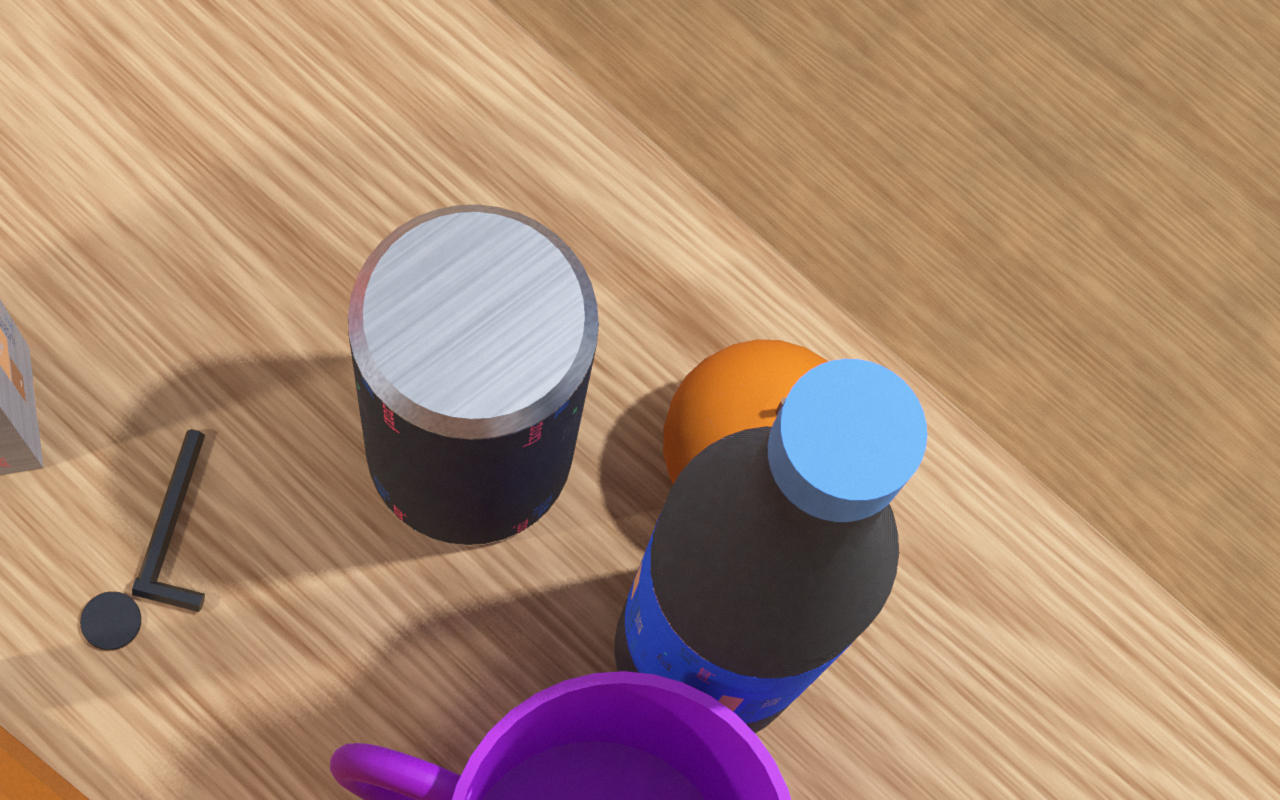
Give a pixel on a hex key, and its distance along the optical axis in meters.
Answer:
(166, 530), 0.598 meters

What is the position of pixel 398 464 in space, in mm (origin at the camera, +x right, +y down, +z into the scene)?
(-68, 18, 545)

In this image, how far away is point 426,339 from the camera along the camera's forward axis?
0.502 metres

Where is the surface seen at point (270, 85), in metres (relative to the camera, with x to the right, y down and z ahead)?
(-0.125, -0.107, 0.654)

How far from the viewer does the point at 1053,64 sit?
1.413 metres

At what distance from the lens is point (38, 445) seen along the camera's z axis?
60.2 centimetres

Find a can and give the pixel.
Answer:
(471, 369)

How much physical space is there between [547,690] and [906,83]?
3.207ft

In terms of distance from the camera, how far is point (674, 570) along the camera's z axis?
467 millimetres

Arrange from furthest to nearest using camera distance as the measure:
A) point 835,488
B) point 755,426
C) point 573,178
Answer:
1. point 573,178
2. point 755,426
3. point 835,488

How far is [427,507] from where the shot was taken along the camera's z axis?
0.572 metres

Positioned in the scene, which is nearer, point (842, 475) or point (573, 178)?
point (842, 475)

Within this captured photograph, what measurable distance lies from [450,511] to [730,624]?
13.5cm

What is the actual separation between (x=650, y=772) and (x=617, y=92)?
85.1cm

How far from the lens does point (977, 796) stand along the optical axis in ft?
1.970

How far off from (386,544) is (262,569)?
39 millimetres

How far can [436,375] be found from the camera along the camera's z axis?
0.499 metres

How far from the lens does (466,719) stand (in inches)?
23.36

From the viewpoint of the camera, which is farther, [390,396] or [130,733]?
[130,733]
